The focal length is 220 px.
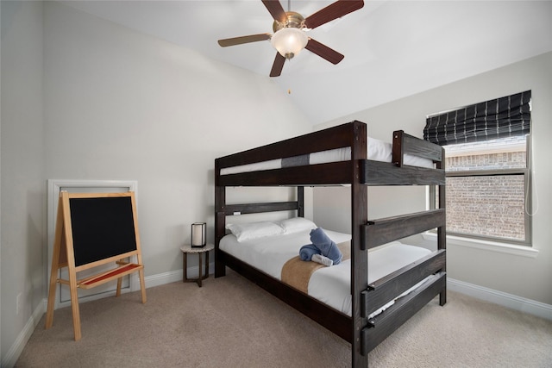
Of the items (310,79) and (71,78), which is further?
(310,79)

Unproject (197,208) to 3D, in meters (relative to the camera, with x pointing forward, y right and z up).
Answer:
(3.00, -1.05, -0.32)

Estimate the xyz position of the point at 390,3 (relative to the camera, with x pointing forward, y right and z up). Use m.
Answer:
(2.15, 1.10, 1.74)

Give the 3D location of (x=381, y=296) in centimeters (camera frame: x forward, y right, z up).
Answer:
(144, 68, -72)

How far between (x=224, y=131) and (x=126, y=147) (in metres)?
1.24

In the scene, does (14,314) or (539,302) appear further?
(539,302)

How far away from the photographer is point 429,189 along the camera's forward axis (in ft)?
9.30

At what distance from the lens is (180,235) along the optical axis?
2.86 meters

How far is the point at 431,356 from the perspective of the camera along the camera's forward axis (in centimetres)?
156

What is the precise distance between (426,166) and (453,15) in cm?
144

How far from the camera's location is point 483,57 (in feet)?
7.41

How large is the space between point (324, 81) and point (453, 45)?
1519 mm

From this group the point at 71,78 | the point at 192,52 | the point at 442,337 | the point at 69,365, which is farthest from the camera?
the point at 192,52

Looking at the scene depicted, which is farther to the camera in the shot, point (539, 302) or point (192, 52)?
point (192, 52)

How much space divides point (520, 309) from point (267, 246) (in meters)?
2.46

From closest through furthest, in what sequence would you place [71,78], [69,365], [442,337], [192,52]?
[69,365]
[442,337]
[71,78]
[192,52]

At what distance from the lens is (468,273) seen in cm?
245

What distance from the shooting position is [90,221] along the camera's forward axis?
2.02m

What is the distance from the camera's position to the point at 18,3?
5.55 ft

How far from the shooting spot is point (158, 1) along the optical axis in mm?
2219

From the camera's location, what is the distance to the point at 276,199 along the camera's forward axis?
3.78 m

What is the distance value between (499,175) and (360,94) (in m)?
1.89

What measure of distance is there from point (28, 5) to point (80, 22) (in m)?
0.52
